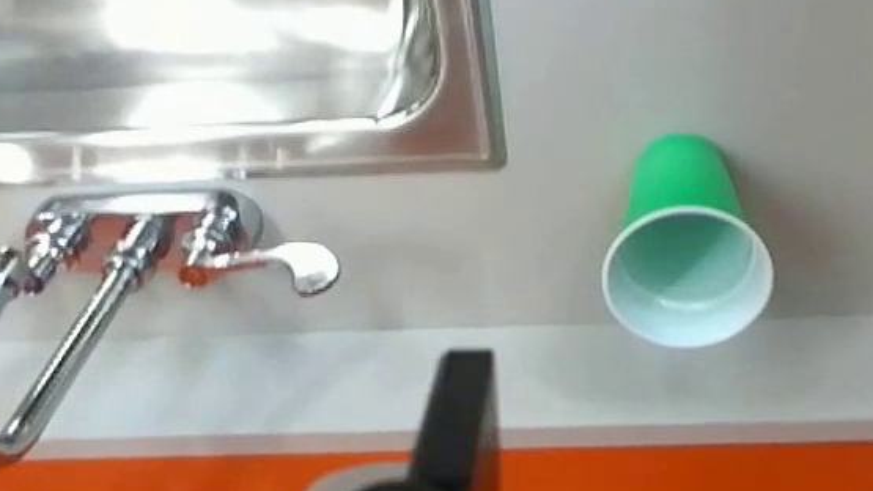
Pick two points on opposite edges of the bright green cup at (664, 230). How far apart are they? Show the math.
Actual size ≈ 11.6 cm
Opposite edges: (634, 168), (719, 343)
Apparent size = √((719 - 634)² + (343 - 168)²) = 195 px
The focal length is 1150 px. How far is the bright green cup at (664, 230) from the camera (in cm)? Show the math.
Depth = focal length × actual size / apparent size = 1150 × 11.6 / 195 = 68.4 cm
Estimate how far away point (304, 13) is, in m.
0.76
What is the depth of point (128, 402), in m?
0.76
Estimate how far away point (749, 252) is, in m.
0.64
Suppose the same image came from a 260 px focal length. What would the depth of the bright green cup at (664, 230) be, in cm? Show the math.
Depth = focal length × actual size / apparent size = 260 × 11.6 / 195 = 15.5 cm
